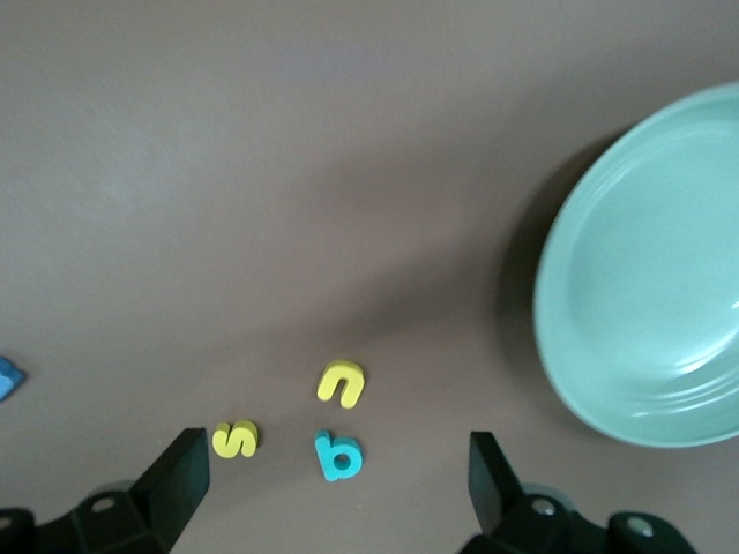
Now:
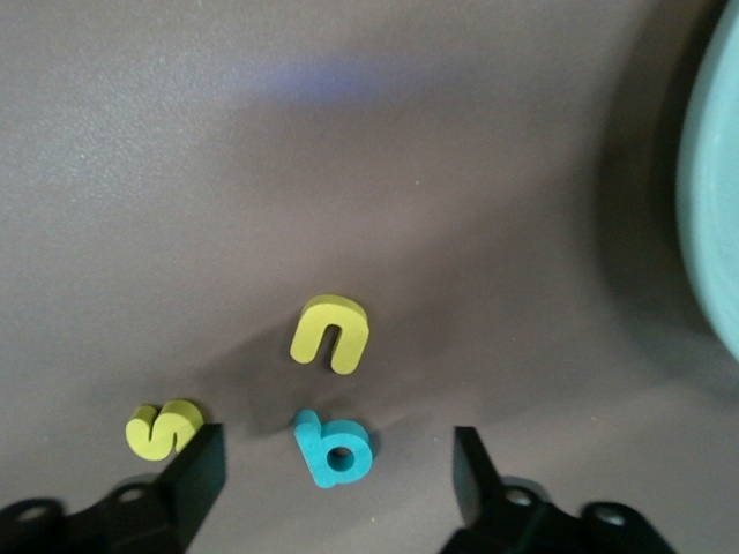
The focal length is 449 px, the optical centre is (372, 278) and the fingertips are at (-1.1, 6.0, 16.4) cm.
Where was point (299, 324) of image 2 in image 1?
[323, 377]
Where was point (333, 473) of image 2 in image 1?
[336, 471]
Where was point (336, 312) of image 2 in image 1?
[345, 370]
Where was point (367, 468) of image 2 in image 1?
[358, 469]
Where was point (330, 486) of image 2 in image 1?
[334, 480]
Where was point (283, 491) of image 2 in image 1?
[303, 482]
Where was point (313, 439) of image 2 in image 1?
[326, 448]
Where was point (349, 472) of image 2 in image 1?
[346, 471]
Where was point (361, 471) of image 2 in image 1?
[354, 471]
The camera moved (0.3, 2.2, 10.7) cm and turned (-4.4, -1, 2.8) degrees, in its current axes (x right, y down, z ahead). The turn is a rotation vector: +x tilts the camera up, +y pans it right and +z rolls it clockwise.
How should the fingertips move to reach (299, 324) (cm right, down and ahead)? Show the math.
Match in image 1: (323, 377)
Lens distortion: small, but the parallax is too slight for a reliable depth
Estimated depth ≈ 14.7 cm
Right of the camera = (x - centre x) * depth / focal length = (299 - 372) * 14.7 / 449 = -2.4 cm
Down from the camera = (y - centre y) * depth / focal length = (324 - 278) * 14.7 / 449 = 1.5 cm
From the fingertips = (right, down, depth) - fingertips = (-2.4, 1.5, 14.7) - (-1.1, 6.0, 16.4) = (-1.3, -4.5, -1.7) cm
Is that point where the fingertips would close? no
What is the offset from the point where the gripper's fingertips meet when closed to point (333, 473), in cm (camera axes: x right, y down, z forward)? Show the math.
Match in image 1: (336, 471)
Lens distortion: small
Without the rotation = (336, 471) rotated by (4.4, 1, -2.8) degrees = (353, 432)
Disparity in y = 432 - 473 = -41 px
Pixels from centre = 432 - 278 = 154 px
Depth = (focal length * move down - pixels from centre * move ahead) / disparity = (449 * 2.2 - 154 * 10.7) / (-41) = (987.8 - 1647.8) / (-41) = -660 / (-41) = 16.1 cm
Right of the camera = (x - centre x) * depth / focal length = (333 - 372) * 16.1 / 449 = -1.4 cm
Down from the camera = (y - centre y) * depth / focal length = (473 - 278) * 16.1 / 449 = 7.0 cm
From the fingertips = (right, down, depth) - fingertips = (-1.4, 7.0, 16.1) - (-1.1, 6.0, 16.4) = (-0.3, 1.0, -0.3) cm
Is that point where the fingertips would close? maybe
